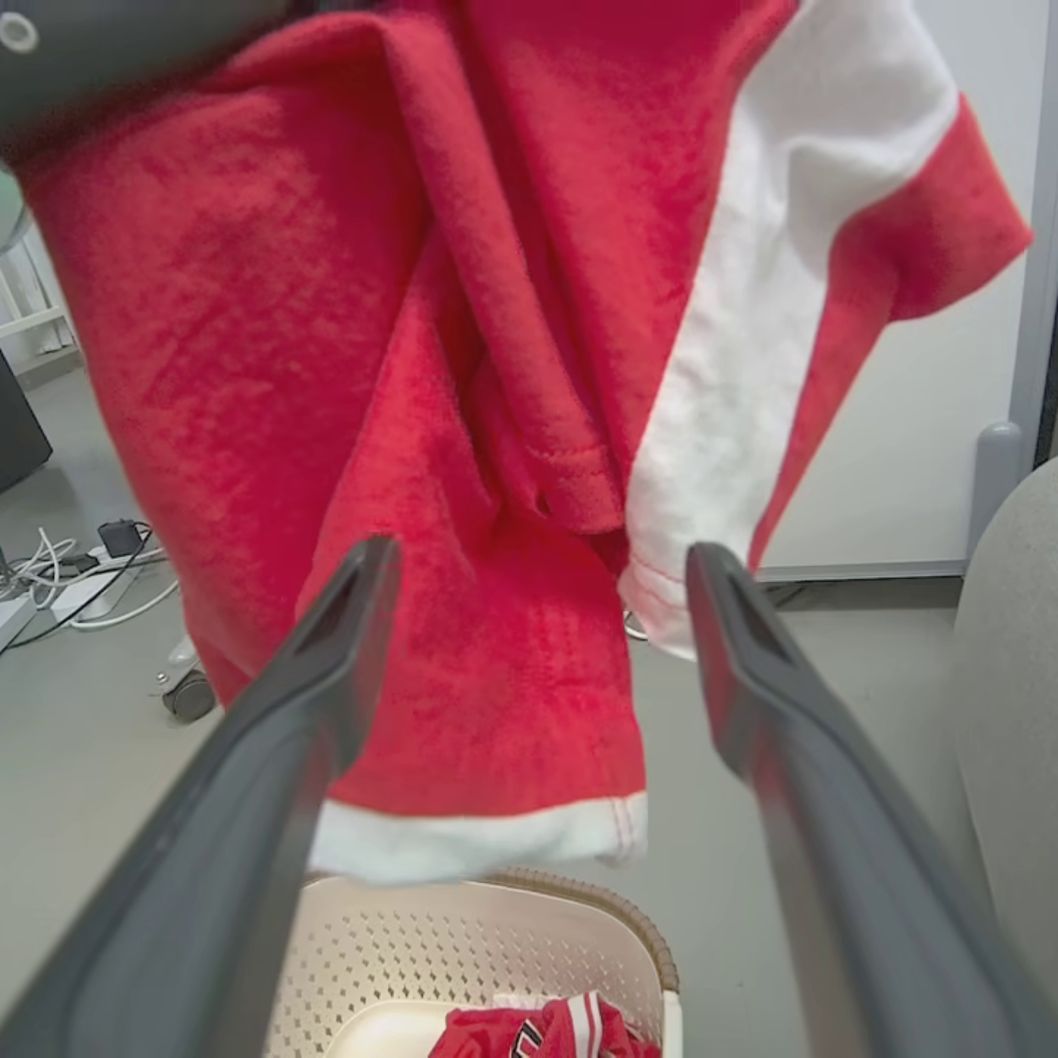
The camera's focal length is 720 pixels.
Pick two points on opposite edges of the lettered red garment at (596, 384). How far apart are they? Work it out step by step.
Real size ≈ 16.4 cm
Opposite edges: (172, 556), (1017, 215)
Size in the image = √((1017 - 172)² + (556 - 215)²) = 911 px
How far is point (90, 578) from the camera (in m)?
1.27
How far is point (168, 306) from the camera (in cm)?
11.8
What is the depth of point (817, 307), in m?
0.12
